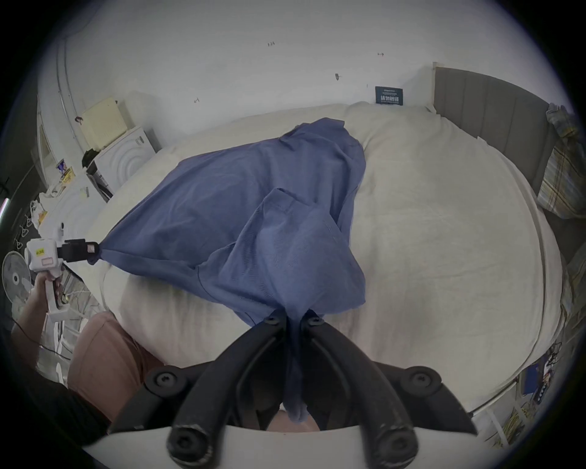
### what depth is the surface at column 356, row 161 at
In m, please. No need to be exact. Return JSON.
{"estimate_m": 0.30}

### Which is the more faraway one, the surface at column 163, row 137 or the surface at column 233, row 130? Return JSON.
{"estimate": "surface at column 163, row 137"}

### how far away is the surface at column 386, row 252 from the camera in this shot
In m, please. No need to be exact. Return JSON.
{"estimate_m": 0.19}

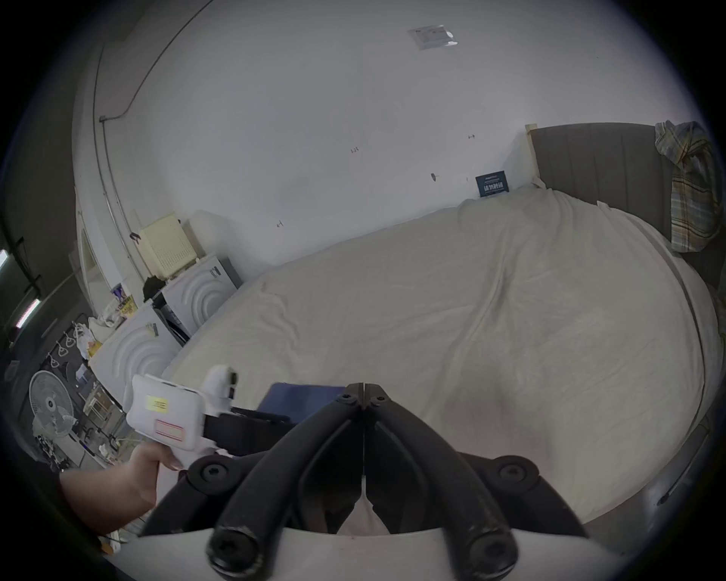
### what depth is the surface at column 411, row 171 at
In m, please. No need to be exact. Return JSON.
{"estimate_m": 1.00}

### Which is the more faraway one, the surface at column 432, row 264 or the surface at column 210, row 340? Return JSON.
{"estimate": "surface at column 210, row 340"}

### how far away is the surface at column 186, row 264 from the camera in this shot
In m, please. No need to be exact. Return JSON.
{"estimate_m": 1.33}

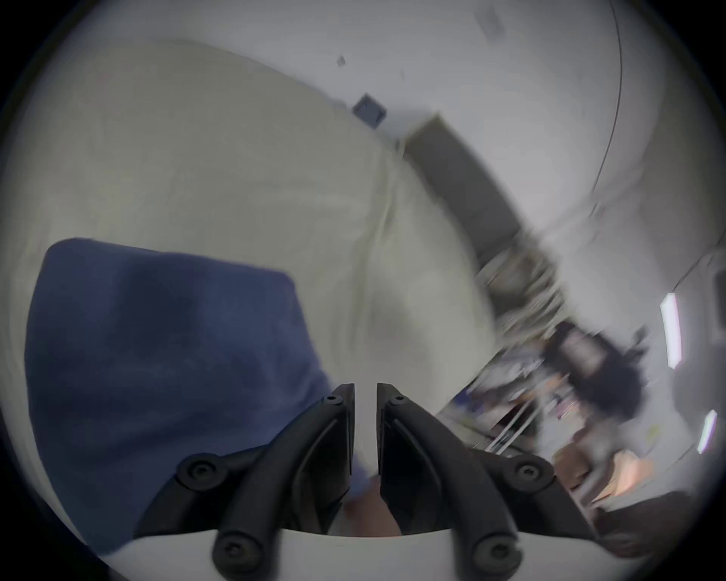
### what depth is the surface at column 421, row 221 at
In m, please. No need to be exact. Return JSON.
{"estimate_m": 0.59}

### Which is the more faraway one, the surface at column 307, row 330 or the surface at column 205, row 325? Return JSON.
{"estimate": "surface at column 307, row 330"}

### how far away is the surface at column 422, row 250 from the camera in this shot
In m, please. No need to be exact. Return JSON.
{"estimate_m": 0.51}

